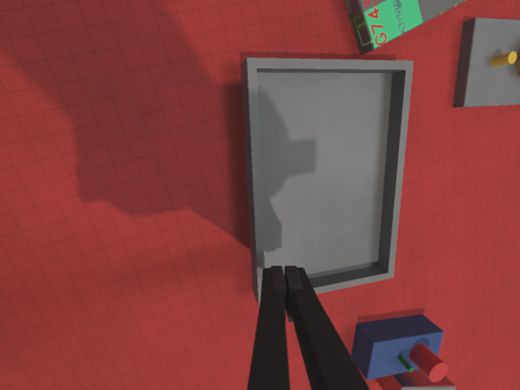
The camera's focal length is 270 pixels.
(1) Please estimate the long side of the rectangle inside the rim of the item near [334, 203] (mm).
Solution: 142
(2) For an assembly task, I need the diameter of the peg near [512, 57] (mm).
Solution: 8
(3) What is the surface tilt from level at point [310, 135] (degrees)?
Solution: 0
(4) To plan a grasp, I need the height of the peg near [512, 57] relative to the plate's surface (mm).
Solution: 11
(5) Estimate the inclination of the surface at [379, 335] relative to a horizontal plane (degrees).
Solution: 90
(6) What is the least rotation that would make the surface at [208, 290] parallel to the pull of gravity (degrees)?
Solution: 90
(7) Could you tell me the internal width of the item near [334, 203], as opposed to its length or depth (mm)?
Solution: 96
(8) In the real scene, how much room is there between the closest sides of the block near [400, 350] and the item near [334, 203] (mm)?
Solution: 50
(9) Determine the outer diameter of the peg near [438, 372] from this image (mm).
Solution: 18
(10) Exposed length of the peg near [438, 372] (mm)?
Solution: 20
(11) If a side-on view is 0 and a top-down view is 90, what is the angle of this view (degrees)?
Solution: 69
